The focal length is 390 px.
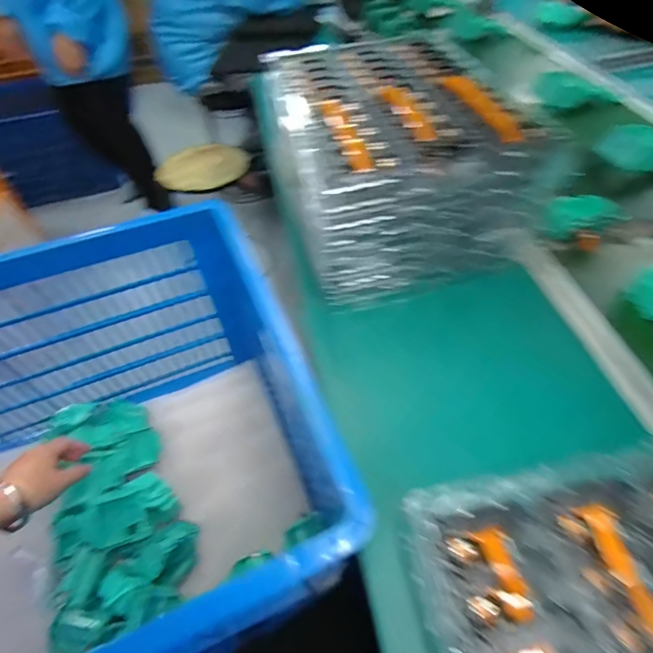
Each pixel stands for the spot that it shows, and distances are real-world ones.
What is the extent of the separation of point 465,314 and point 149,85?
248.8 cm

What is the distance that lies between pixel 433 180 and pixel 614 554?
0.349 m

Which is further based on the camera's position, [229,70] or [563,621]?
[229,70]

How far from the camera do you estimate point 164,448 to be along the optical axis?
0.719 meters

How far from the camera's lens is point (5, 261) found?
0.503 metres

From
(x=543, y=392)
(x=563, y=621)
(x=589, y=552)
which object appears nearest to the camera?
(x=563, y=621)

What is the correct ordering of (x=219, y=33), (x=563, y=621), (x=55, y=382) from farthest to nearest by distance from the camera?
(x=219, y=33)
(x=55, y=382)
(x=563, y=621)

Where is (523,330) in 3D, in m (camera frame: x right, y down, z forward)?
(0.262, 0.005, 0.525)

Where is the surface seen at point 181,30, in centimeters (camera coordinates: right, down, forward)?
(-51.7, -105.4, 140.7)

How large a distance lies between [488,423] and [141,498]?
1.732 feet

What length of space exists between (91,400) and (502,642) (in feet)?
2.407

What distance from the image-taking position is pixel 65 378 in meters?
0.671

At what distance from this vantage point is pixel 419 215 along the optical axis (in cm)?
42.0

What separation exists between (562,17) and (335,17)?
68.9 cm

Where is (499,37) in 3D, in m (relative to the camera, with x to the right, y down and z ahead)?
(0.500, -0.837, 1.142)

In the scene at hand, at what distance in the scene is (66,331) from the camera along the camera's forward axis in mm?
604

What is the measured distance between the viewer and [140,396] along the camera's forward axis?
79.1 cm

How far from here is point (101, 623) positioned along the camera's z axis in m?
0.497

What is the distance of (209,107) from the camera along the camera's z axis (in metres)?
1.875

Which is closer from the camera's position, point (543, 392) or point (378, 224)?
point (378, 224)

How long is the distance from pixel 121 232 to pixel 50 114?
166.3 cm

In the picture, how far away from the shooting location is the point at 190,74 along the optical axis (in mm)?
1518

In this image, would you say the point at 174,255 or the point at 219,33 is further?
the point at 219,33
